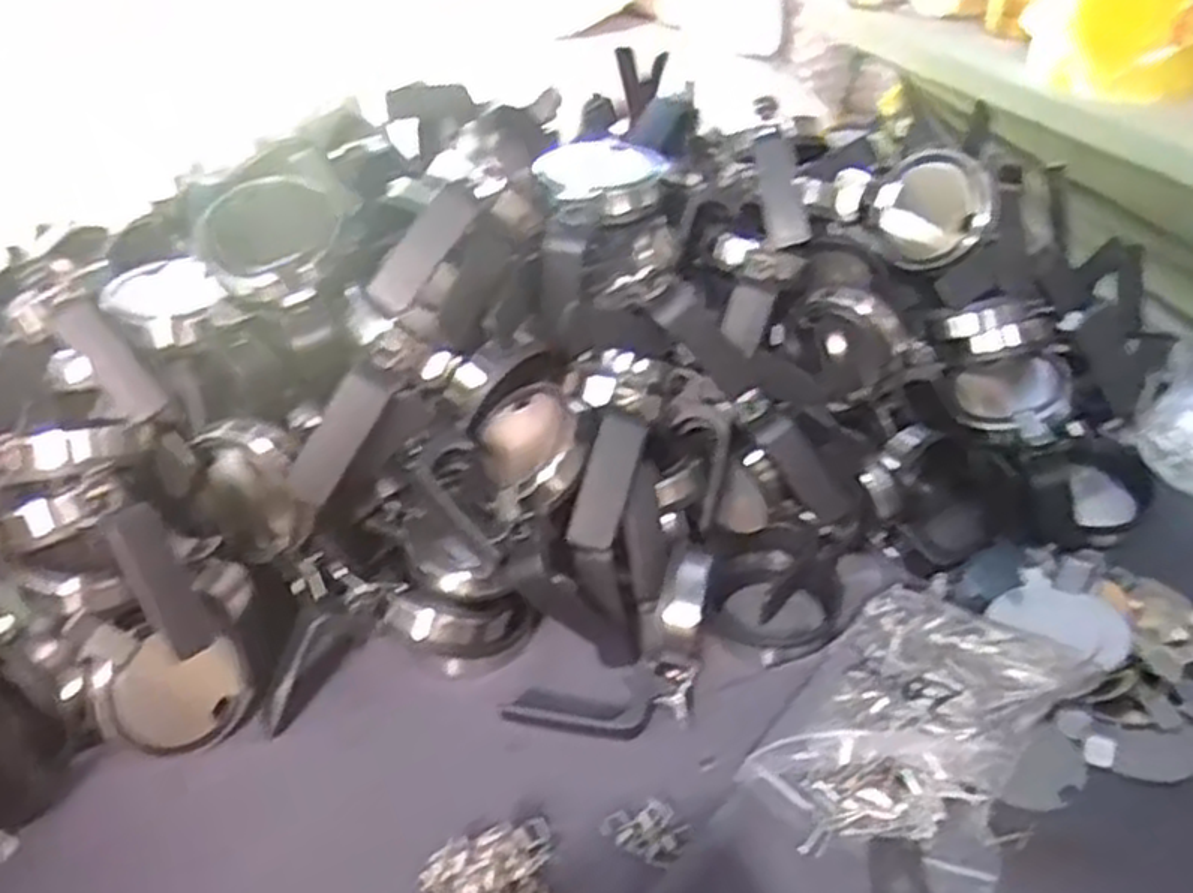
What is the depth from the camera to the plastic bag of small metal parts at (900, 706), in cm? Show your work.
Opposite edges: (1005, 625), (803, 854)
Actual span parallel to the image plane ~ 14.9 cm
Span in pixels = sqrt((1005 - 803)**2 + (854 - 625)**2) = 305 px
Focal length ~ 1040 px
Depth = focal length * actual span / span in pixels = 1040 * 14.9 / 305 = 50.8 cm
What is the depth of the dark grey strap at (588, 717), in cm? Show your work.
Opposite edges: (501, 708), (651, 719)
Actual span parallel to the image plane ~ 7.4 cm
Span in pixels = sqrt((651 - 501)**2 + (719 - 708)**2) = 150 px
Depth = focal length * actual span / span in pixels = 1040 * 7.4 / 150 = 51.3 cm
